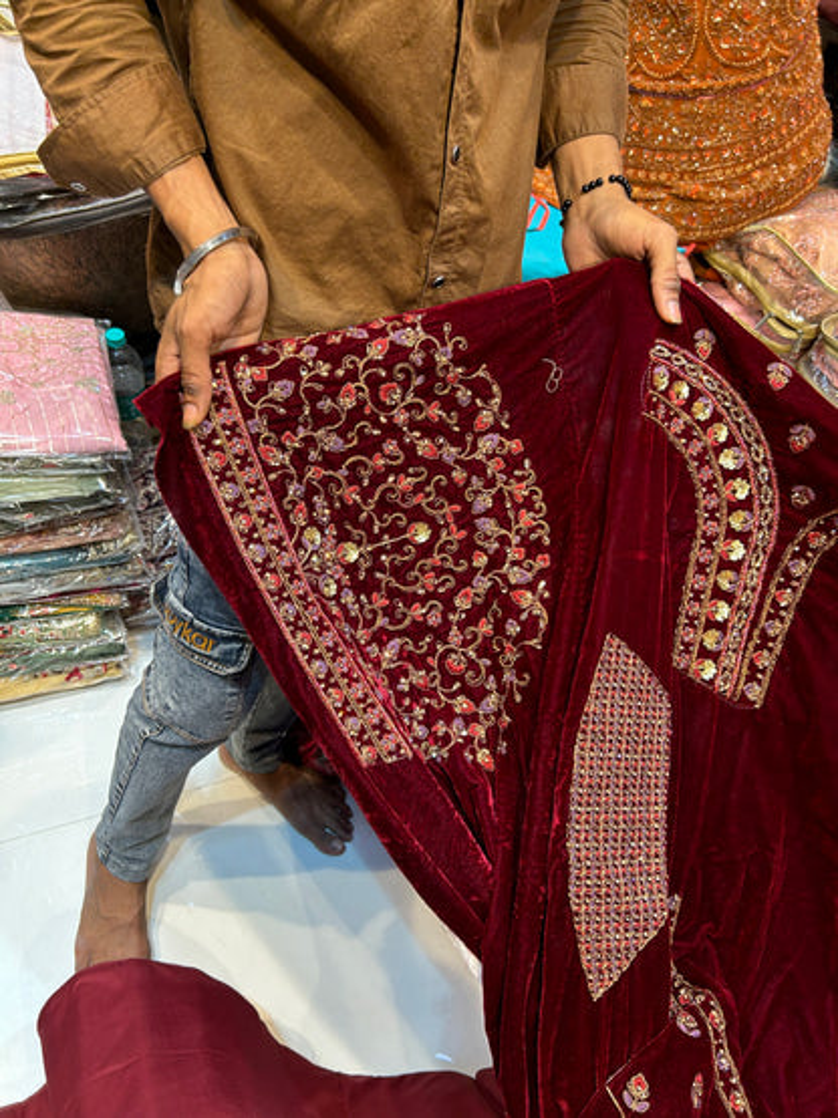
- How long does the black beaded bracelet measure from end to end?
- approx. 2.5 inches
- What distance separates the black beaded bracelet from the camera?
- approx. 42.4 inches
